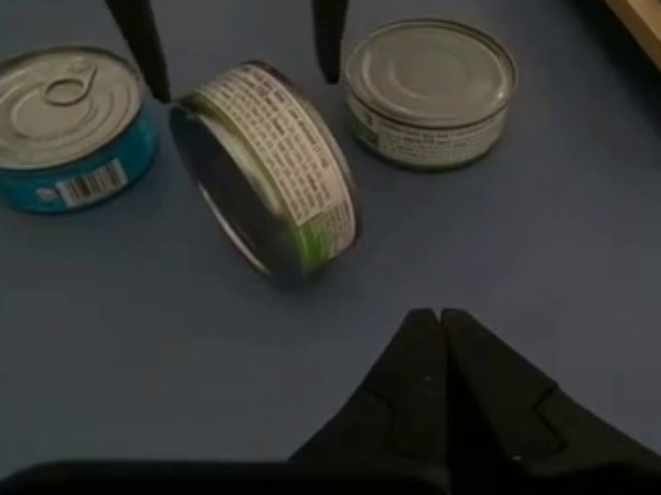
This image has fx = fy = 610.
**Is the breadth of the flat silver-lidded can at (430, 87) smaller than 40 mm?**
no

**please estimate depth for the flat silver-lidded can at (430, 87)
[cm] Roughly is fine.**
around 30 cm

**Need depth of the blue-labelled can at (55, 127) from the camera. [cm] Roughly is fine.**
around 28 cm

